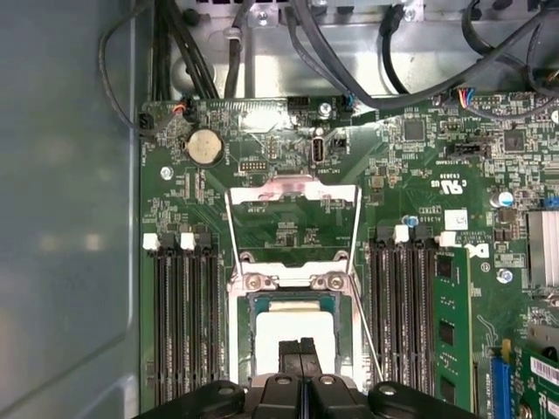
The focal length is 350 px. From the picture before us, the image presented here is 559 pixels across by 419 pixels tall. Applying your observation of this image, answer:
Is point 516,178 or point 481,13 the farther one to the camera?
point 481,13

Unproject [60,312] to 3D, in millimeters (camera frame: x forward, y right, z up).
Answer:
(136, -86, -40)

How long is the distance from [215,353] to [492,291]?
163 mm

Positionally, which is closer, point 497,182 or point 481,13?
point 497,182

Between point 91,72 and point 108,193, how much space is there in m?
0.06

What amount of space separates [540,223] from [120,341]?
237 millimetres

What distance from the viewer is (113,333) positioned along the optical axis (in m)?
0.17

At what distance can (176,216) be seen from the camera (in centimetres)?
20.4

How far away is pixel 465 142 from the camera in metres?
0.20

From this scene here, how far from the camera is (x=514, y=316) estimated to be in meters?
0.20

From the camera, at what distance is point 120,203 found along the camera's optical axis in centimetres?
18.7

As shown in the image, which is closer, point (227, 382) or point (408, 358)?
point (227, 382)

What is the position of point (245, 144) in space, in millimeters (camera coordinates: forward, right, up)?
(205, -19, 41)

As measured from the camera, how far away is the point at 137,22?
204 mm

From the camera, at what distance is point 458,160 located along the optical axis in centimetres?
20.1

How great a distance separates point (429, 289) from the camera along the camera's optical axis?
19.2 cm

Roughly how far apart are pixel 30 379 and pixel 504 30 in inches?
12.07

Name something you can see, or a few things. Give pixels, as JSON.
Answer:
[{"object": "cpu cover", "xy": [292, 186]}]
